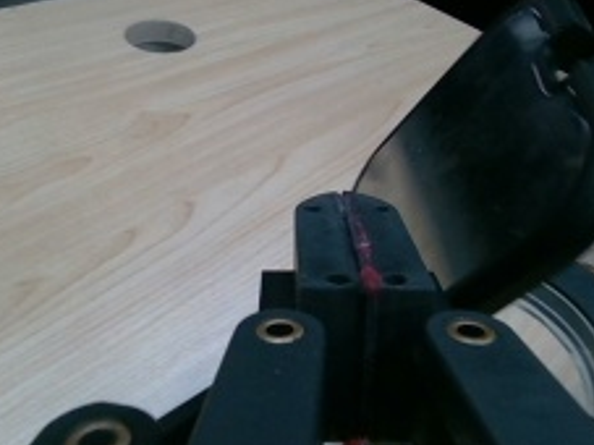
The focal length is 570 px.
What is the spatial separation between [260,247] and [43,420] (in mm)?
117

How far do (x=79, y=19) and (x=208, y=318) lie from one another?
0.888 ft

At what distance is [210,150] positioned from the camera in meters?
0.314

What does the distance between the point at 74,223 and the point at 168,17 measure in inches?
8.82

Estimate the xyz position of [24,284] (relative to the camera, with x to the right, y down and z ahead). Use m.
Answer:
(-0.112, 0.025, 0.231)

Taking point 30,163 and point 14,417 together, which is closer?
point 14,417

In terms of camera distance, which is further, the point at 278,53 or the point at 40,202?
the point at 278,53

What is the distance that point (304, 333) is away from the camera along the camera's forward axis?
0.231 ft

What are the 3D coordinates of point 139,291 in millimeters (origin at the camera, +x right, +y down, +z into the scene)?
(-66, 29, 238)

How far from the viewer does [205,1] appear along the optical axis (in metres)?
0.450

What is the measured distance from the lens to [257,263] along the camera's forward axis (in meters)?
0.261

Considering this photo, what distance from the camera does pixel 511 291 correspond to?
8.8cm

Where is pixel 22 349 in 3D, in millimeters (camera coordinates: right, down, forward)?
(-103, 47, 210)

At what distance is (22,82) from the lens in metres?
0.330

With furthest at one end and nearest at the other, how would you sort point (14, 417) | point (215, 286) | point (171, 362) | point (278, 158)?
point (278, 158) → point (215, 286) → point (171, 362) → point (14, 417)

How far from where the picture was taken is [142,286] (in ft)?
0.789

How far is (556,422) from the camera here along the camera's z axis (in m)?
0.057

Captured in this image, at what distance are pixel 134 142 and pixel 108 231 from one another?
0.068 metres

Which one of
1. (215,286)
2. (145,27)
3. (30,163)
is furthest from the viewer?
(145,27)

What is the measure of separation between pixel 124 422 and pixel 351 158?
0.283 metres

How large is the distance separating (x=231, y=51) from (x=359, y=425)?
0.352m

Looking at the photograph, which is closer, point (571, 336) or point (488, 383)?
point (488, 383)

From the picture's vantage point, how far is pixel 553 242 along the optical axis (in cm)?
8.2
